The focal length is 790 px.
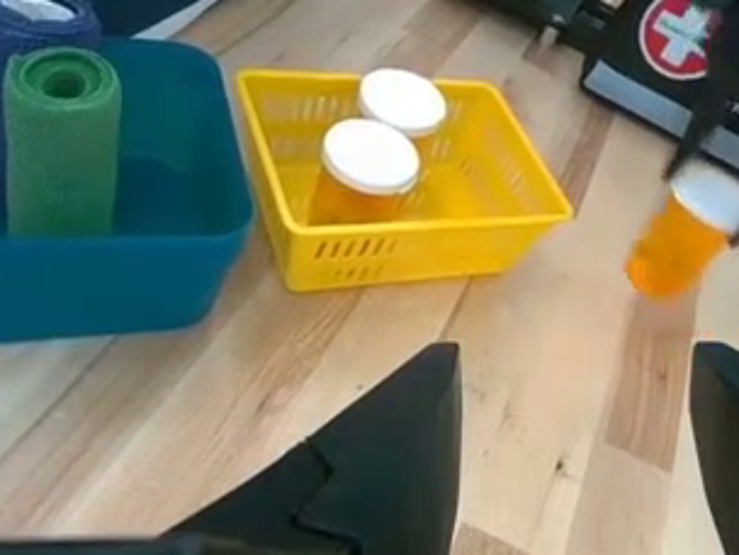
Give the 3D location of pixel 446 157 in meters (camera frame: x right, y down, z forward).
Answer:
(0.048, -0.073, 0.477)

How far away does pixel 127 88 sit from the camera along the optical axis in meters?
0.397

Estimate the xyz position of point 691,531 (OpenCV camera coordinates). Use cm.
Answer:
(15.2, 12.1, 35.8)

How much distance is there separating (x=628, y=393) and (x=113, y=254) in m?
0.258

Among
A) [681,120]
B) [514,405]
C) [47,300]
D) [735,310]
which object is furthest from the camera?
[681,120]

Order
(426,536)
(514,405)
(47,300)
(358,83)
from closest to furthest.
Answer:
1. (426,536)
2. (47,300)
3. (514,405)
4. (358,83)

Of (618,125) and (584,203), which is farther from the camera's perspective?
(618,125)

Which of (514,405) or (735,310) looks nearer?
(514,405)

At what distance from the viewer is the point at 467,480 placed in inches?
13.80

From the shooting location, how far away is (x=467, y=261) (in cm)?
40.4

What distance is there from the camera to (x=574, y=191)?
51.1 cm

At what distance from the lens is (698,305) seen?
46.8 cm

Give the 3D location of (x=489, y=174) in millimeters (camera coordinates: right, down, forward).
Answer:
(71, -60, 454)

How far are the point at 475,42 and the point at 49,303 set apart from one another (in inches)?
15.48

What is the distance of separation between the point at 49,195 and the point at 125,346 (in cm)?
7.2

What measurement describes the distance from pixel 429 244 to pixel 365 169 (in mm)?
47

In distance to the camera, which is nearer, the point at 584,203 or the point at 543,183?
the point at 543,183

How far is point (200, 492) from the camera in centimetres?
32.1

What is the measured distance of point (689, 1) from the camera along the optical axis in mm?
521

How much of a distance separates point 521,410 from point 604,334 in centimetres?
8.0

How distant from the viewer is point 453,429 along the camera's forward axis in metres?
0.092

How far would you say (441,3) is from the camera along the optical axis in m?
0.631

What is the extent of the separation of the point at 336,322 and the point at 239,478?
0.091 m
